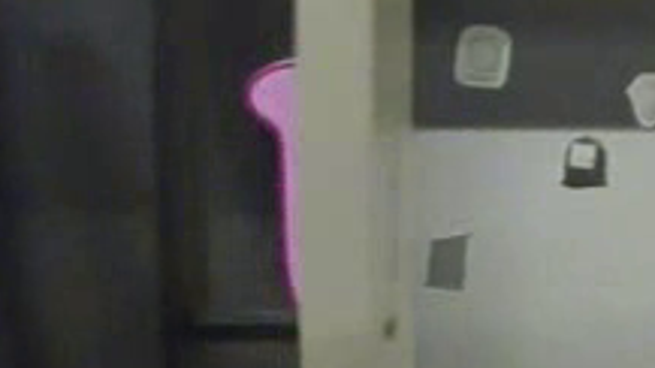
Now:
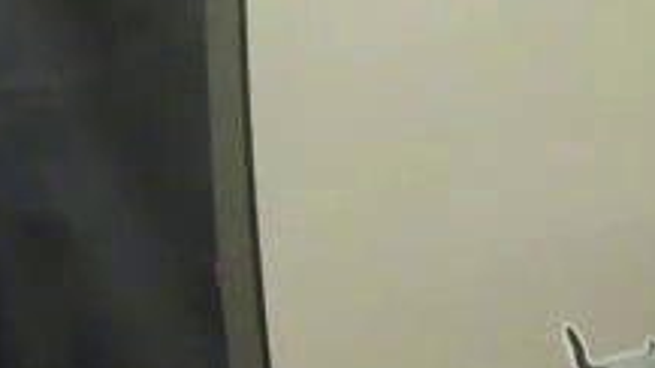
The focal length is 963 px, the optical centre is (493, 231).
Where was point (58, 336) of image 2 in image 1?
[69, 160]
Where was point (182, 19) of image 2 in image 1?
out of view
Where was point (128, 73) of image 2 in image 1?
out of view
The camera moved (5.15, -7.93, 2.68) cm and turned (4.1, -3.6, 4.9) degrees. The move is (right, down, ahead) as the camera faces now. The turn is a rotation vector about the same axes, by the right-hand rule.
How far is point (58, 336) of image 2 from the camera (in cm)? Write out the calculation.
Same point in image 1: (69, 160)
Lens distortion: too large to triangulate
Depth by eye ≈ 70.7 cm
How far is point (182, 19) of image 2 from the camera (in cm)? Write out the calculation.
Same point in image 1: out of view, so can't triangulate
Depth by eye ≈ 70.4 cm
